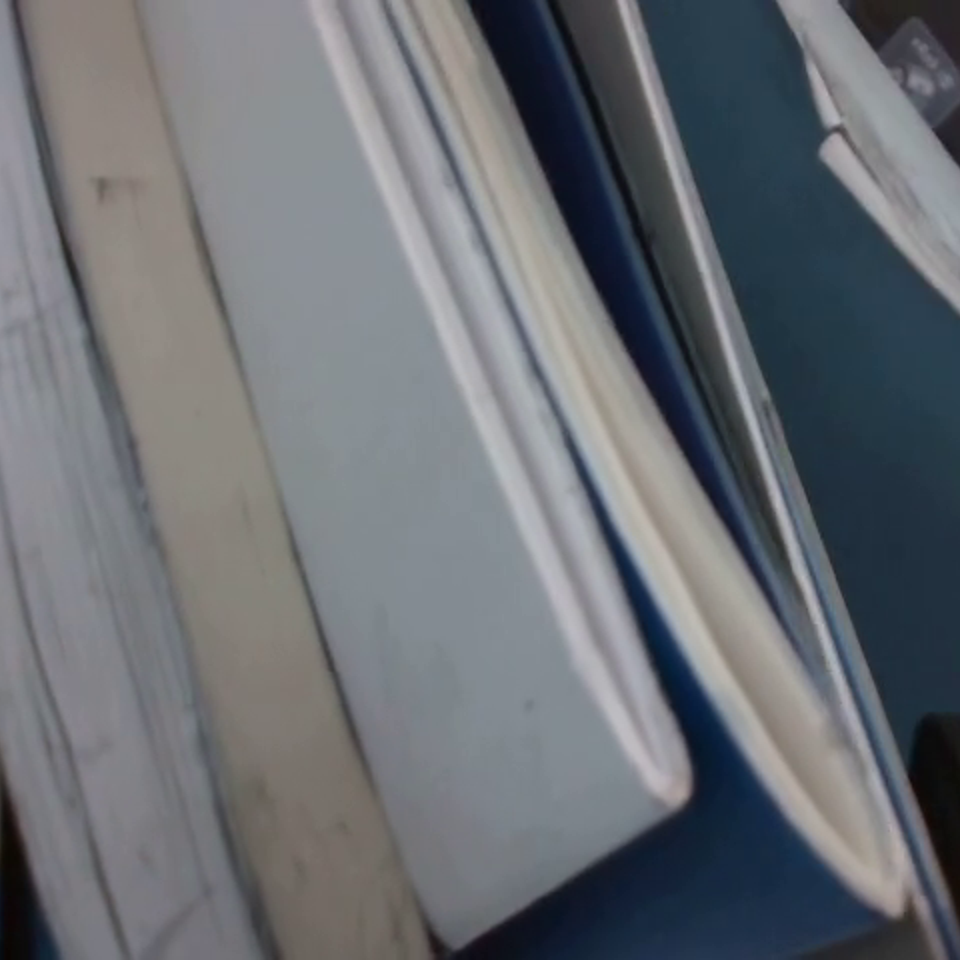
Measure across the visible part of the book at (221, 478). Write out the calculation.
Actual size ≈ 1.3 cm
Endpoints: (149, 502), (269, 464)
Size in pixels = √((269 - 149)² + (502 - 464)²) = 126 px
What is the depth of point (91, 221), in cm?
13.4
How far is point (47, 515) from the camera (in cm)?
11.5
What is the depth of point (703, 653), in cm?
7.9
